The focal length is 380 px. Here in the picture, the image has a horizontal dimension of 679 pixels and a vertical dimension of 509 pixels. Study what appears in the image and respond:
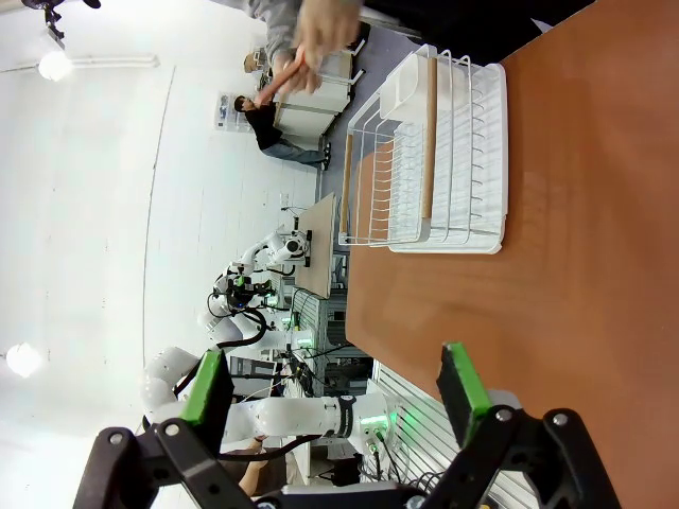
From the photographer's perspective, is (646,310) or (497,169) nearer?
(646,310)

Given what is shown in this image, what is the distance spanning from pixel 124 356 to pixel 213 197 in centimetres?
192.0

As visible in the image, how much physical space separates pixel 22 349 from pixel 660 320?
477.5 centimetres

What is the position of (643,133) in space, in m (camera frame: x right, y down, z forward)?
(0.327, -0.139, 0.304)

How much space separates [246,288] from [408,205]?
65.4 cm

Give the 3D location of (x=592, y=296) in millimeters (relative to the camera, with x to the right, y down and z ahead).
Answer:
(293, 40, 379)

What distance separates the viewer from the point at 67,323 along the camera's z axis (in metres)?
3.273

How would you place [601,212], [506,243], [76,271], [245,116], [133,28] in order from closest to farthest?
1. [601,212]
2. [506,243]
3. [133,28]
4. [76,271]
5. [245,116]

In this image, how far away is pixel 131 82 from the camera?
348.1 cm

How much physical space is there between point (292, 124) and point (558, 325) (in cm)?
396.8

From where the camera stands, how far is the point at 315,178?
13.773ft

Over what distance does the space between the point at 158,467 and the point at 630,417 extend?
1.387ft

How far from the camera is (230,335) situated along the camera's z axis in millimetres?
1302

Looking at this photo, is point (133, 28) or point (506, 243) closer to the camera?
point (506, 243)

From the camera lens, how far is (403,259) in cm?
94.1

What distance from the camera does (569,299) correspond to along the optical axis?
0.416 m

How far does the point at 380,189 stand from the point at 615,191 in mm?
771

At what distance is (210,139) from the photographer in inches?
148.87

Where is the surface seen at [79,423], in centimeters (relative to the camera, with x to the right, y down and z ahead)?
(-285.2, 176.5, 324.2)

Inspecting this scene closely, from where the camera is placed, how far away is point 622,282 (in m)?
0.337

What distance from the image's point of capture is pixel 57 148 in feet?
10.557

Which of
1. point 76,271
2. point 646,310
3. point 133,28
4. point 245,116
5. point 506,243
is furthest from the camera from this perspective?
point 245,116

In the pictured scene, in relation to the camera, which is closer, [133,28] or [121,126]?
[133,28]
